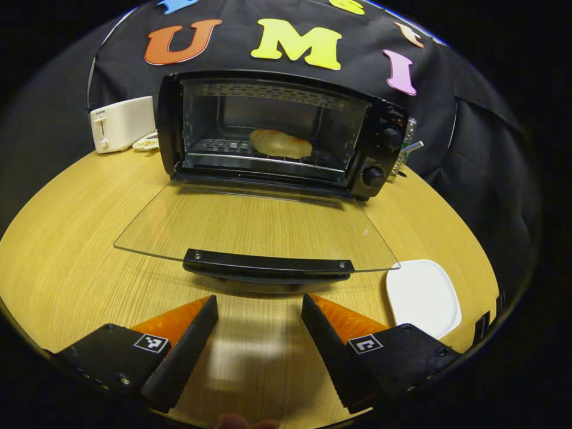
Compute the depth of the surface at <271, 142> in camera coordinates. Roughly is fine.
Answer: It's about 26 centimetres away.
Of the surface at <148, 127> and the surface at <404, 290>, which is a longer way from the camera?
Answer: The surface at <148, 127>, I'd say.
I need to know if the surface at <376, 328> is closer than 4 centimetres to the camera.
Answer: Nope.
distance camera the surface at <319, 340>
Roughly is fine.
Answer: 9 centimetres, roughly.
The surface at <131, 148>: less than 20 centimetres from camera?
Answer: Nope.
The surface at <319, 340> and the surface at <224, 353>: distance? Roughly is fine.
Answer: Approximately 7 centimetres.
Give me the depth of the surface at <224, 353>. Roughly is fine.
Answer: Approximately 10 centimetres.
